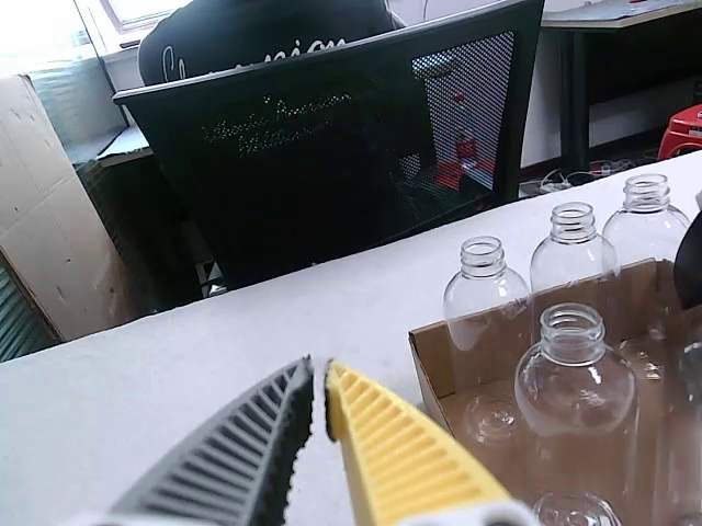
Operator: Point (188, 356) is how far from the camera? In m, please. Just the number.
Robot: 0.441
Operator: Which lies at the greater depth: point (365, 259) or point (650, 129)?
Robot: point (650, 129)
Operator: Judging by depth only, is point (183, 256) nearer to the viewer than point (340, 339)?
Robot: No.
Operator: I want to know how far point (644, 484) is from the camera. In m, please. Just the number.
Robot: 0.239
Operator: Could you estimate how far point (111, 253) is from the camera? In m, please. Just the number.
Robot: 1.808
